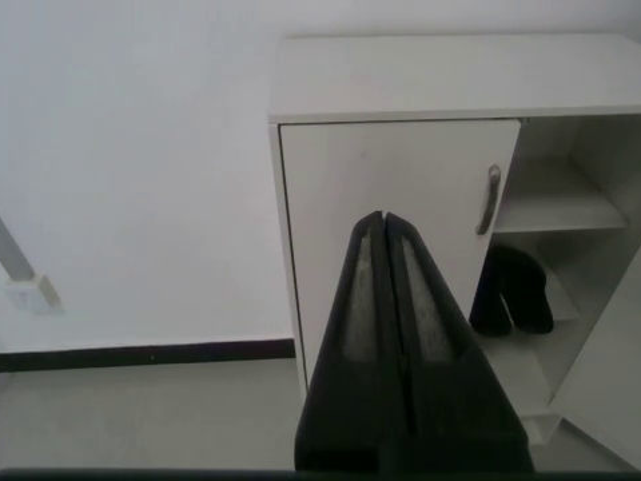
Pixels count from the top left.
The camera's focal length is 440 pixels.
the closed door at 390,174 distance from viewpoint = 45.0 cm
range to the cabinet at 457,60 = 52.2 cm
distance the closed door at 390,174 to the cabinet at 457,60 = 19.2 cm
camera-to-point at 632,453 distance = 71.4 cm
